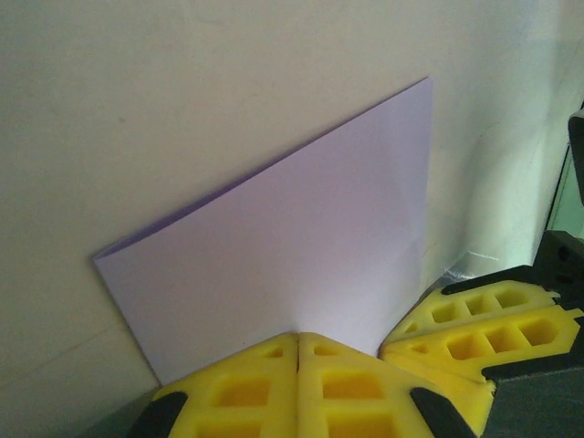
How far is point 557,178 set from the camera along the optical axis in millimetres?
309

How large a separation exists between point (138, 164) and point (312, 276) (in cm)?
5.2

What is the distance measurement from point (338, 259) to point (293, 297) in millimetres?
17

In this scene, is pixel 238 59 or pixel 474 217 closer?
pixel 238 59

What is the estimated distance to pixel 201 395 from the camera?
0.062 meters

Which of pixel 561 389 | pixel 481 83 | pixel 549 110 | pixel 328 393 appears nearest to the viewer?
pixel 328 393

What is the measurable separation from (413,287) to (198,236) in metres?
0.106

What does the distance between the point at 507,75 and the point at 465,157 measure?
4.1cm

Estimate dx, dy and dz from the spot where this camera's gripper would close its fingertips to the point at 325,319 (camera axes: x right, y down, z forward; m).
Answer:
(0.008, -0.006, 0.007)

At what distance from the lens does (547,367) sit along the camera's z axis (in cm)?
10.4

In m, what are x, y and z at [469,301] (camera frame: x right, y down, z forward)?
(0.070, 0.033, 0.142)

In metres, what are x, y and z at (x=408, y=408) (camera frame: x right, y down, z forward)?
(0.019, 0.031, 0.058)

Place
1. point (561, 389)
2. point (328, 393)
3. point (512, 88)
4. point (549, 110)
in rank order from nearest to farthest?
point (328, 393)
point (561, 389)
point (512, 88)
point (549, 110)

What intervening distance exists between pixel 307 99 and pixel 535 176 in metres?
0.238

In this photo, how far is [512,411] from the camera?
109 mm

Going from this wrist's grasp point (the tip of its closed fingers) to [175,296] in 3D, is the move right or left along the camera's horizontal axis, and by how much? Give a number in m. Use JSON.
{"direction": "left", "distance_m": 0.022}

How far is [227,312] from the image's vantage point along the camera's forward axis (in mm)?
72

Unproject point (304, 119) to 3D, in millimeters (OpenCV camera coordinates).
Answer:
(2, -20, 71)

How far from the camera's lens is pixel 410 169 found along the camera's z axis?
109 mm

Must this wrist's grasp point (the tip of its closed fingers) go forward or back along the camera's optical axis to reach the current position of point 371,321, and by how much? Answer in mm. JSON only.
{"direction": "forward", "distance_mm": 30}

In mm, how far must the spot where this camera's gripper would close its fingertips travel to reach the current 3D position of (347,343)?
27

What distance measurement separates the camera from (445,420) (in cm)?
5.5

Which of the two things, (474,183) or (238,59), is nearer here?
(238,59)

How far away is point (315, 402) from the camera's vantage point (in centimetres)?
6.0

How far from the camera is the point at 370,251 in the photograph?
0.351ft

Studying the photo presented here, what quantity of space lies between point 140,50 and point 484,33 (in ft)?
0.380
